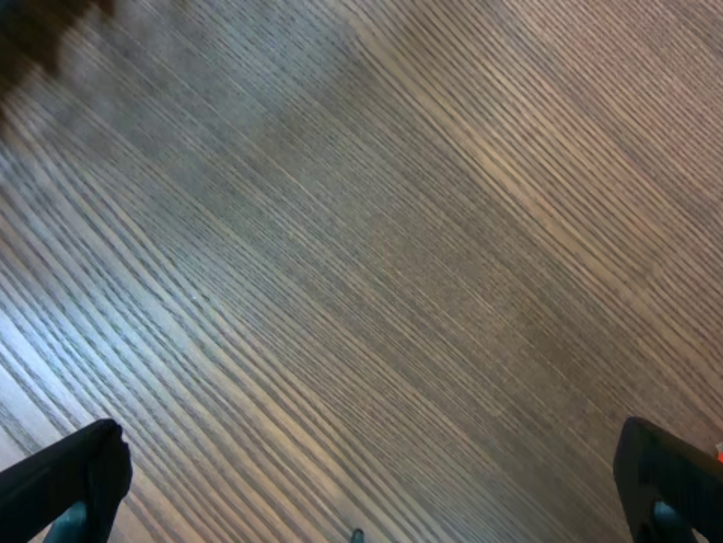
Operator: How do the spot at pixel (633, 432) and the spot at pixel (508, 492) compare, which is closer to the camera?
Robot: That's the spot at pixel (633, 432).
Operator: The spot at pixel (375, 377): more than 21 inches from the lens or not? Reply YES or NO.
Robot: NO
Operator: What's the distance to the spot at pixel (142, 207) from the camera position? Report lengths in inches.
Robot: Estimated at 8.8 inches.
Operator: From the camera, how far is the spot at pixel (38, 151)? Report lengths in inches.
Robot: 8.9 inches or so.
Operator: Tell me which of the spot at pixel (68, 454) and the spot at pixel (463, 32) is more distant from the lens.
Robot: The spot at pixel (463, 32), I'd say.
